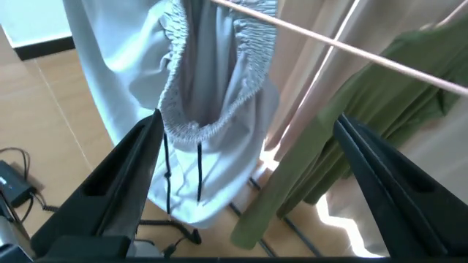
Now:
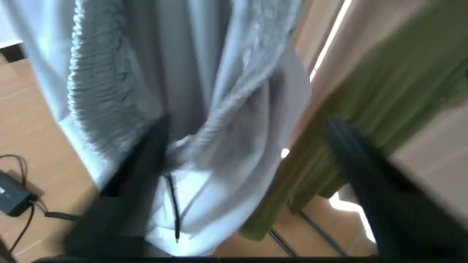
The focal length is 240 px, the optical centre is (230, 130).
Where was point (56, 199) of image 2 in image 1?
[55, 193]
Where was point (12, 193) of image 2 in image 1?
[14, 185]
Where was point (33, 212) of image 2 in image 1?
[31, 204]
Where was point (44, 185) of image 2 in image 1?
[44, 180]
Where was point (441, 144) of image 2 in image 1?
[421, 166]
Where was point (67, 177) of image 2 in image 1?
[67, 174]
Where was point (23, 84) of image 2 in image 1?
[34, 82]
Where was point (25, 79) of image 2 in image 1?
[36, 77]
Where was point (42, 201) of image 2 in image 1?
[41, 195]
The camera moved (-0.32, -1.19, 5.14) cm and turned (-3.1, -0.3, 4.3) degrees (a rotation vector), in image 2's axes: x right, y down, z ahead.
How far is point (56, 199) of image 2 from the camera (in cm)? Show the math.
Same point in image 1: (55, 193)
Lens distortion: small
With the camera's turn undone = (55, 193) rotated by (3.1, 0.3, -4.3) degrees = (64, 192)
Disparity in x = 64 - 56 = 8 px, too small to triangulate
Depth ≈ 98.2 cm
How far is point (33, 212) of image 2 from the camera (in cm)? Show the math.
Same point in image 1: (31, 204)
Lens distortion: small
With the camera's turn undone = (31, 204) rotated by (3.1, 0.3, -4.3) degrees = (42, 204)
Disparity in x = 42 - 33 = 9 px, too small to triangulate
Depth ≈ 94.0 cm
